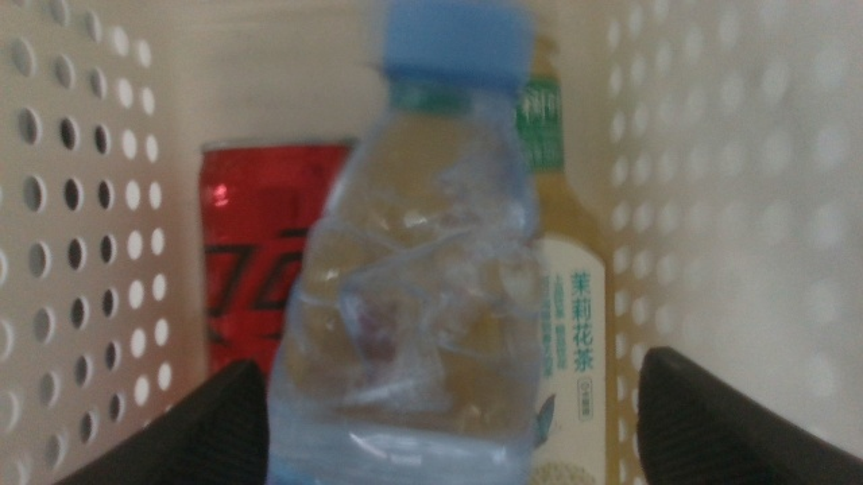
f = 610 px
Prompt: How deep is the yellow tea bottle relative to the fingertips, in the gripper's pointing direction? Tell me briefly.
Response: Close to 0.09 m.

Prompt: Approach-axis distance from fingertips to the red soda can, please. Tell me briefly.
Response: 0.08 m or so.

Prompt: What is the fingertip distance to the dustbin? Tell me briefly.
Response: Roughly 0.13 m.

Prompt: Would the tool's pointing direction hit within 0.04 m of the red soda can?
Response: nope

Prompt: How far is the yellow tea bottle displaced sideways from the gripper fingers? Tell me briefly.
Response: Maybe 0.05 m right.

